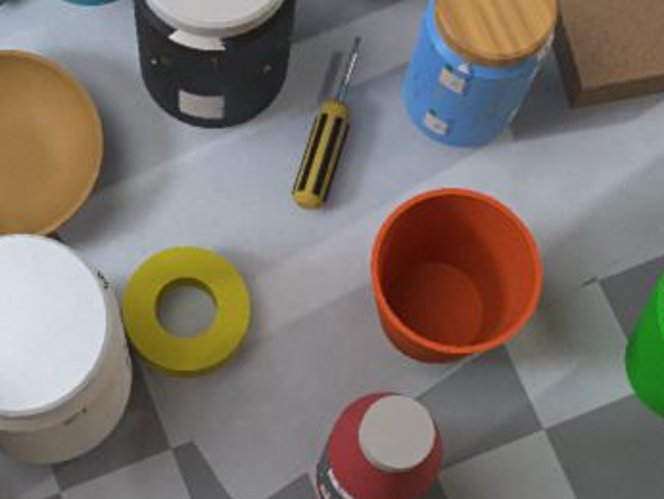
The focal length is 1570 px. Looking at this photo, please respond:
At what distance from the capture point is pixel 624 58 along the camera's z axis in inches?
32.94

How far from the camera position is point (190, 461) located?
79.3 centimetres

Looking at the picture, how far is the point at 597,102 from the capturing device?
0.858m

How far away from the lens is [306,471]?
0.796 m

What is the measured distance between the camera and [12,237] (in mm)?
688
